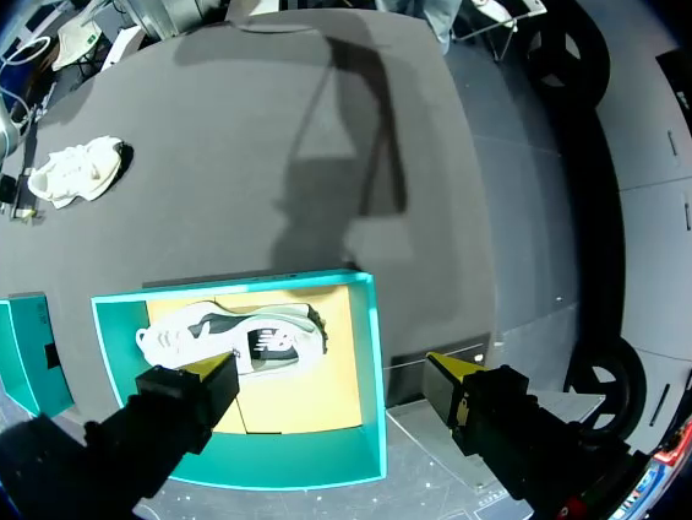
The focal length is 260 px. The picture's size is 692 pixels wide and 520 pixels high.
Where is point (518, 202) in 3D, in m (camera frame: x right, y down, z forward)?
(1.062, -0.354, 1.313)

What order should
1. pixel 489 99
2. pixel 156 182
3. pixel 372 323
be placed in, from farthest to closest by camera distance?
pixel 489 99 > pixel 156 182 > pixel 372 323

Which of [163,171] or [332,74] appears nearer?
[163,171]

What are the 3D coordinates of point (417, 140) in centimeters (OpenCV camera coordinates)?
(12.9, -21.7, 42.4)

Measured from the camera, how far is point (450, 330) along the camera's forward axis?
42.9cm

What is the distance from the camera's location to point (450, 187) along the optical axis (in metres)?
0.432

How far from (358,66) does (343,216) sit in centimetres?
31.5

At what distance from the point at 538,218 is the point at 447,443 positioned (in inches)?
65.51

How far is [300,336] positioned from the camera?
298 millimetres

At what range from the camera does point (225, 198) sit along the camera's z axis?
0.379m

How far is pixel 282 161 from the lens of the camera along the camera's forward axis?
39.1cm

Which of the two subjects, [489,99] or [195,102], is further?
[489,99]

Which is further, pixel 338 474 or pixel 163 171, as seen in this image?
pixel 163 171

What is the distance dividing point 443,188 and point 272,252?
12.35 inches

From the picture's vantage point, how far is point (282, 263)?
0.390m

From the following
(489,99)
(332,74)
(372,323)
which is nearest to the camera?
(372,323)

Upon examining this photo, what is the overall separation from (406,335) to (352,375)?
0.113 meters

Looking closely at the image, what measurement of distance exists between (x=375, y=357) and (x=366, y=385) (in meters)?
0.091

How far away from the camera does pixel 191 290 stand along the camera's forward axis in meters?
0.245

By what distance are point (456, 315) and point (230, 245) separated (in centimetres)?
40.2

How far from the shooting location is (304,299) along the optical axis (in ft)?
1.285

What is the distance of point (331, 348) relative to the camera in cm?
39.6

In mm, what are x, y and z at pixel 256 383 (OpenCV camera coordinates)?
(-148, 203, 377)
